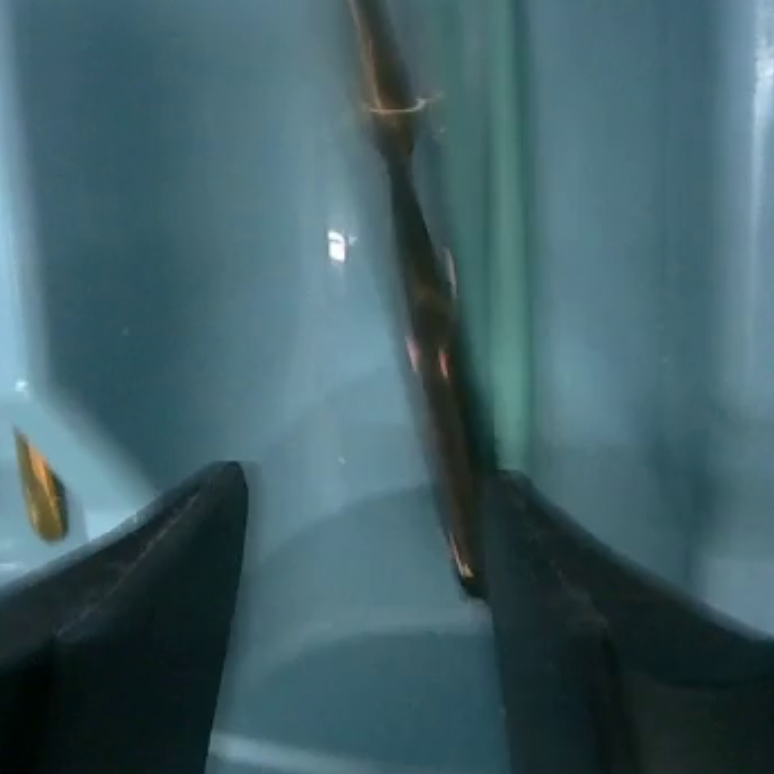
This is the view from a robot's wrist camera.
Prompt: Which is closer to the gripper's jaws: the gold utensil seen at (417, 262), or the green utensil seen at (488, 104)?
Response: the gold utensil

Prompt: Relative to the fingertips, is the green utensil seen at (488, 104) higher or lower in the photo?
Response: higher

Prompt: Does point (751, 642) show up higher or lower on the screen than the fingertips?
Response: lower

